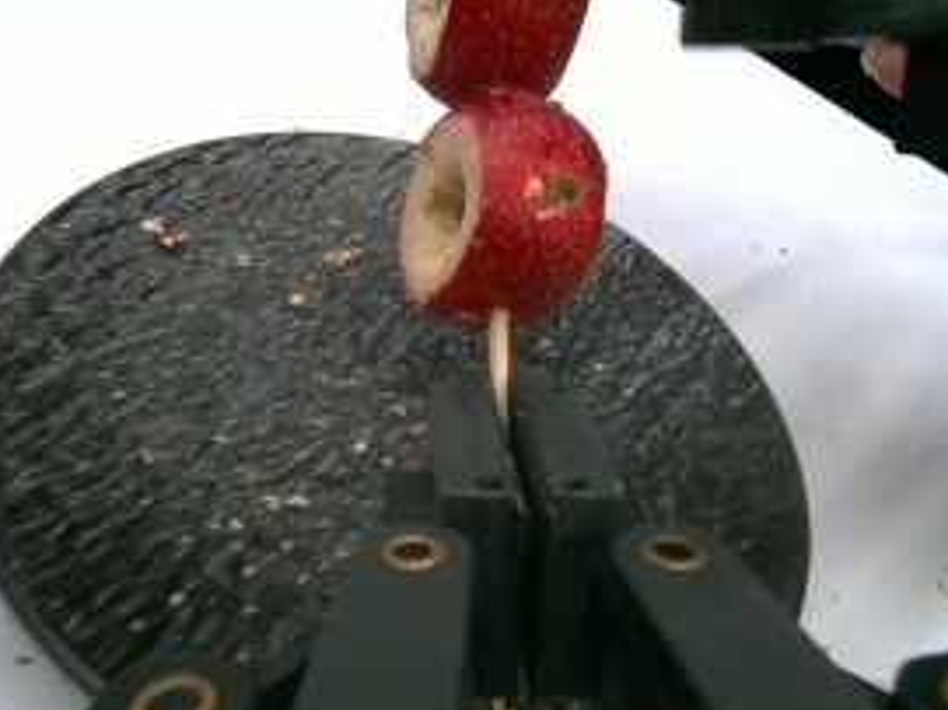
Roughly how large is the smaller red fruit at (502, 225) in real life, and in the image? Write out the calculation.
Actual size ≈ 2.7 cm
Endpoints: (496, 308), (512, 95)
Size in the image = √((512 - 496)² + (308 - 95)²) = 214 px
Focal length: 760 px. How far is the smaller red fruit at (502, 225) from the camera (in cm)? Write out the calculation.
Distance = focal length × actual size / size in the image = 760 × 2.7 / 214 = 9.6 cm
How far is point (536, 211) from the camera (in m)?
0.09
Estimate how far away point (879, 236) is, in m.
0.36
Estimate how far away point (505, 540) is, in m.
0.08
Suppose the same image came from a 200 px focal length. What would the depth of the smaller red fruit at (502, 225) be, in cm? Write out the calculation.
Distance = focal length × actual size / size in the image = 200 × 2.7 / 214 = 2.5 cm
